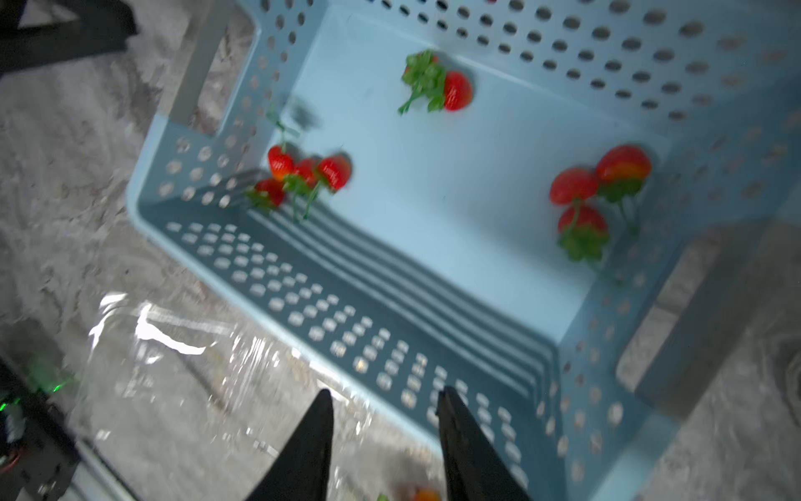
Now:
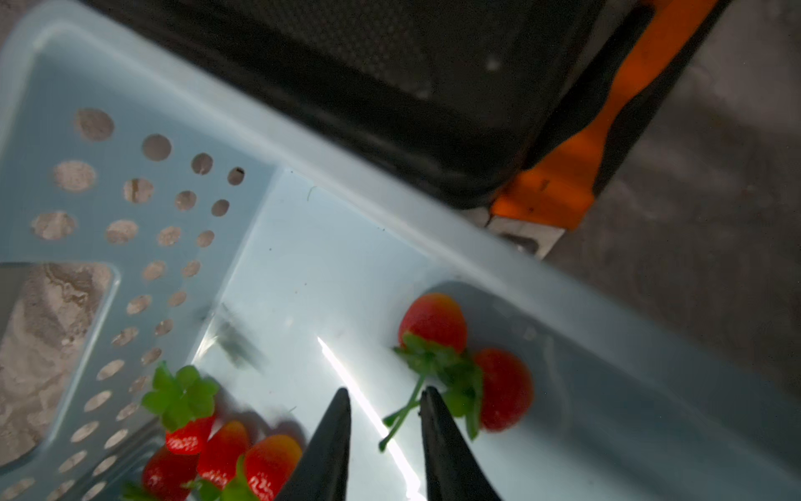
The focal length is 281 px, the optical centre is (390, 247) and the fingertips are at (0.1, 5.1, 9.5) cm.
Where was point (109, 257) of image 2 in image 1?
[258, 15]
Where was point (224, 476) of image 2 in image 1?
[306, 176]
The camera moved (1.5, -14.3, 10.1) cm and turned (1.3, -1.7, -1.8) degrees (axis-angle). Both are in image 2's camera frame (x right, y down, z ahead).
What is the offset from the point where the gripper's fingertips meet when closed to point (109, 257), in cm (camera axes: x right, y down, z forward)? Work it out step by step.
In image 1: (258, 15)
Lens distortion: small, but non-square pixels can throw off triangulation
Depth: about 9.6 cm
Right of the camera = (x - centre x) * depth / focal length = (109 - 390) * 9.6 / 281 = -9.6 cm
Down from the camera = (y - centre y) * depth / focal length = (257 - 247) * 9.6 / 281 = 0.3 cm
Offset = (right, down, depth) - fingertips = (-9.6, 0.3, 9.6) - (0.1, 5.1, 9.5) = (-9.7, -4.8, 0.1) cm
Between the fingers? no
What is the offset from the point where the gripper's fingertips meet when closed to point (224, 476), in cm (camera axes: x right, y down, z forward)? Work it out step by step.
In image 1: (306, 176)
Lens distortion: small, but non-square pixels can throw off triangulation
Depth: about 12.3 cm
Right of the camera: about -7.3 cm
Down from the camera: about 9.4 cm
Offset = (right, down, depth) - fingertips = (-7.3, 9.4, 12.3) - (0.1, 5.1, 9.5) = (-7.4, 4.3, 2.8) cm
Between the fingers? no
